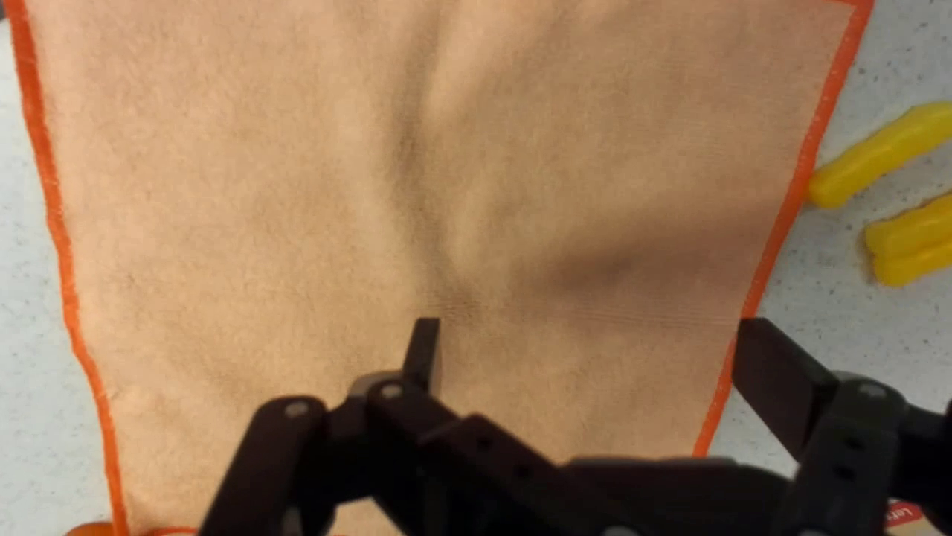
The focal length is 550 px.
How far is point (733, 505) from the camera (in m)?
0.086
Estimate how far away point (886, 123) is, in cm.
19.7
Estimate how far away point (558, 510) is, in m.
0.075
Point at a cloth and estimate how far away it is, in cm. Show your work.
Pixel: (246, 223)
Edge pixels: (71, 267), (758, 267)
Size in pixels = 758 − 71 = 687 px
Actual size ≈ 26.7 cm
Distance from the camera = focal length × actual size / size in pixels = 550 × 26.7 / 687 = 21.4 cm
